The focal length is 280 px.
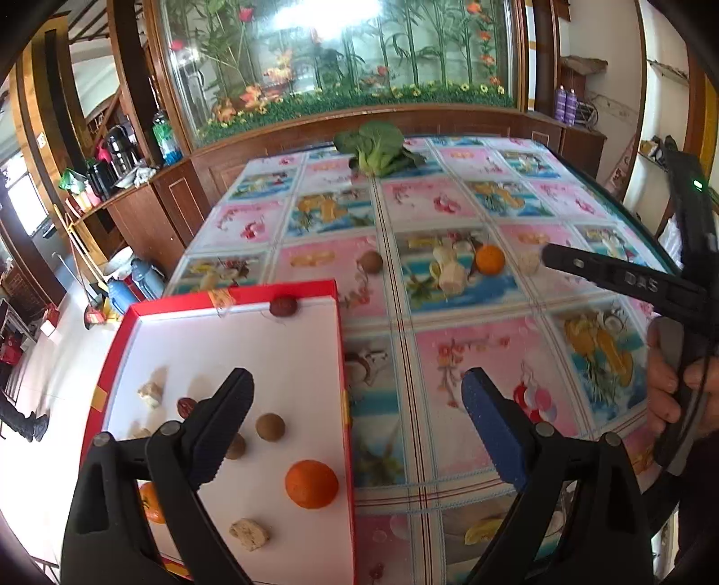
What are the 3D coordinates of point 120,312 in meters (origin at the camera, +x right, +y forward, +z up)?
(-1.406, 1.201, -0.093)

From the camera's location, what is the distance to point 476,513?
0.423 ft

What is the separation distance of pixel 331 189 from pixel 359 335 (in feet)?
0.99

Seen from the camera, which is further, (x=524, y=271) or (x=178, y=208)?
(x=178, y=208)

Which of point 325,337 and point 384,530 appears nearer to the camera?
point 384,530

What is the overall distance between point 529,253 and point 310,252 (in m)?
0.27

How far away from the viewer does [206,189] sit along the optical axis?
1255 millimetres

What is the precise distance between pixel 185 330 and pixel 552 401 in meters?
0.36

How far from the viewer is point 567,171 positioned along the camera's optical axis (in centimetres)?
45.3

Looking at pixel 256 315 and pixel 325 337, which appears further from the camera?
pixel 256 315

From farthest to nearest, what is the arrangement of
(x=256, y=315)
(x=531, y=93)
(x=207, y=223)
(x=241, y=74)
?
(x=531, y=93)
(x=241, y=74)
(x=207, y=223)
(x=256, y=315)

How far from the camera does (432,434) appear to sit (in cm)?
17.6

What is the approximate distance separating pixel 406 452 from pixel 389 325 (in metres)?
0.11

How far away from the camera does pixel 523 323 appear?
0.23 meters

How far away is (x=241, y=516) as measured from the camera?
0.14 m

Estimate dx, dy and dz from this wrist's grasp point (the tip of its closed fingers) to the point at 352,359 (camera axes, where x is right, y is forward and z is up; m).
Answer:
(-0.003, 0.098, -0.018)

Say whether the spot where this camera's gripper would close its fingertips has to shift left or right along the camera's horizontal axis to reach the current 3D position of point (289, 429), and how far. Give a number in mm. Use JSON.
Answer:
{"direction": "left", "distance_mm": 49}

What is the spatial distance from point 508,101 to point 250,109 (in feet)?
4.34

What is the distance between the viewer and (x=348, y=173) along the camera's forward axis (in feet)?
1.60

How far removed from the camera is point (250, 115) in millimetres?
1052

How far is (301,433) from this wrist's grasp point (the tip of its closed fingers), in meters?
0.09

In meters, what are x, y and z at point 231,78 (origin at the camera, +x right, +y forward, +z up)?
(-0.594, 0.906, 1.037)

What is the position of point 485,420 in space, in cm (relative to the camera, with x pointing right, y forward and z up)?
(4.5, 8.3, -4.4)

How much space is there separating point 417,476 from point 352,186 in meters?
0.43

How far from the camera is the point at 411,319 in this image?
24.9cm

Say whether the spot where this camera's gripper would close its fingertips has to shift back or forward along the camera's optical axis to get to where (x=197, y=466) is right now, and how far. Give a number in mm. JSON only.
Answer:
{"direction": "back", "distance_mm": 72}

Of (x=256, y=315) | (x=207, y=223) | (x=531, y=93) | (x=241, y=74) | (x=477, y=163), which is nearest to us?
(x=256, y=315)
